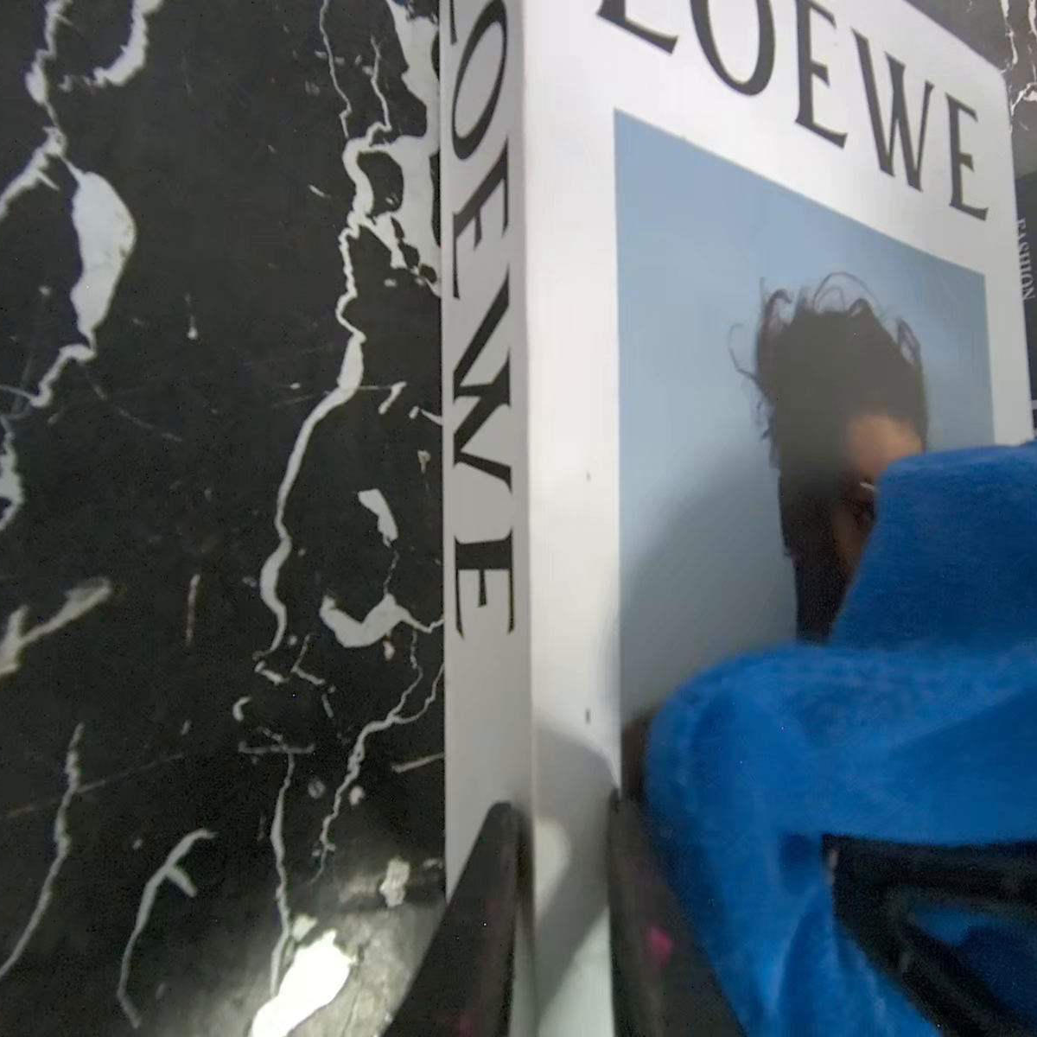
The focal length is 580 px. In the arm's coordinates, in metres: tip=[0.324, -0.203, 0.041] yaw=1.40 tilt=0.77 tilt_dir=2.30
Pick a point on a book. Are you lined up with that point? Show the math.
Book: at (695, 270)
Going straight down, the gripper lands at: (570, 834)
Gap right in the image ≈ 0.029 m
Gap up in the image ≈ 0.097 m
Image right, in the arm's axes = (cos(yaw), sin(yaw)) = (cos(1.40), sin(1.40)) = (0.170, 0.985)
Image up, in the arm's axes = (-sin(yaw), cos(yaw)) = (-0.985, 0.170)
Move = gap right * image right + gap up * image up = 0.029 * (0.170, 0.985) + 0.097 * (-0.985, 0.170) = (-0.091, 0.045) m
New position = tip + move = (0.324, -0.203) + (-0.091, 0.045) = (0.233, -0.158) m
Length of the move = sqrt((-0.091)^2 + 0.045^2) = 0.102 m
Lined up (within 0.02 m)? 0.102 >= 0.02, so no
